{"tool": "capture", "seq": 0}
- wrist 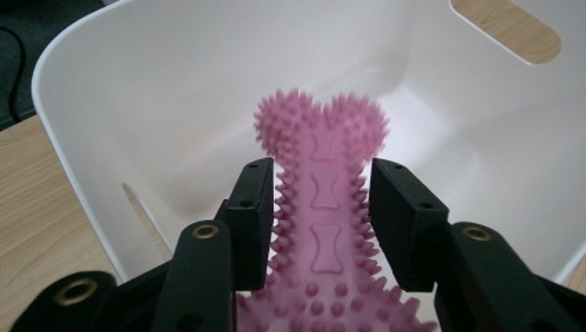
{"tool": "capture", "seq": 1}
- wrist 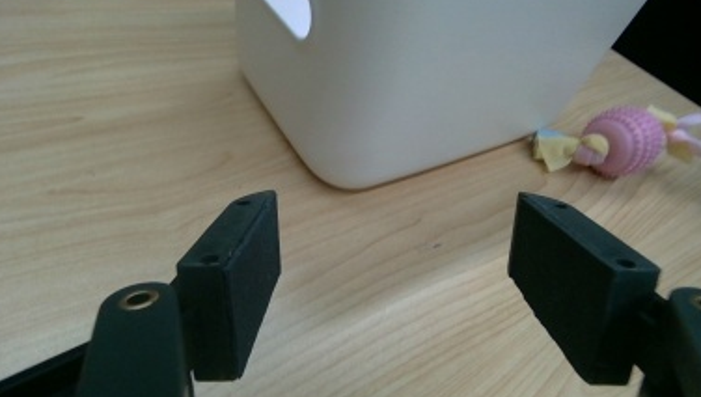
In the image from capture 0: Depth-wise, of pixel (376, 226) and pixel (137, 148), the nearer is pixel (376, 226).
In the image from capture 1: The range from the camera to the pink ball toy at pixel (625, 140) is three hundred five millimetres.
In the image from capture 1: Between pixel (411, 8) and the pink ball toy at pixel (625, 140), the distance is two hundred thirty-four millimetres.
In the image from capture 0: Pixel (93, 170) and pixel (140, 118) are sixty-four millimetres apart.
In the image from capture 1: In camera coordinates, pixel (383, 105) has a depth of two hundred seven millimetres.
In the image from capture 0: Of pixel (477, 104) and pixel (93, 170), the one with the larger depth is pixel (477, 104).
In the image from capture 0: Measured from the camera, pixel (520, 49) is three hundred forty-two millimetres away.
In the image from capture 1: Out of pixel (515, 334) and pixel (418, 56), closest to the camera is pixel (418, 56).
